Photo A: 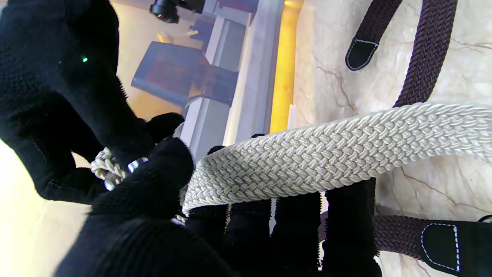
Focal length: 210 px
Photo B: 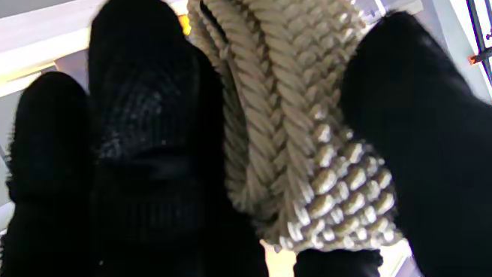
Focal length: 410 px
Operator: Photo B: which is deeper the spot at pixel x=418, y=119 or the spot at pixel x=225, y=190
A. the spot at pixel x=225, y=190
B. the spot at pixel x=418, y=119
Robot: A
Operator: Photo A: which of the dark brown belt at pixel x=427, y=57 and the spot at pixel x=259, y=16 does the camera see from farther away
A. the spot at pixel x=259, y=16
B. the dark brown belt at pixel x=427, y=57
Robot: A
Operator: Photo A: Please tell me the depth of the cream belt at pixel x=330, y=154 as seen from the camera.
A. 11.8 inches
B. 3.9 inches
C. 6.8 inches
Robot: B
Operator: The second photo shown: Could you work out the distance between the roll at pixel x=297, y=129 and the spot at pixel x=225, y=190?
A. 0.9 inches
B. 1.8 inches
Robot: A
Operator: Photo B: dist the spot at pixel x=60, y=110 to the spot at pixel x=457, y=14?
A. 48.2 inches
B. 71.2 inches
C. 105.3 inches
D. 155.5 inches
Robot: A
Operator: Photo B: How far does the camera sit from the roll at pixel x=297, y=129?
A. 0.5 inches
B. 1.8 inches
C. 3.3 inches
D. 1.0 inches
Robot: C
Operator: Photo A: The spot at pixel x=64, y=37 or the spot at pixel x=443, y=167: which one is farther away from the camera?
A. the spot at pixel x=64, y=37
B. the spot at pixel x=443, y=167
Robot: B
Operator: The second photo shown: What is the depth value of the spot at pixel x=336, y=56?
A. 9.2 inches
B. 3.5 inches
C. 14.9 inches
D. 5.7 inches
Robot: B
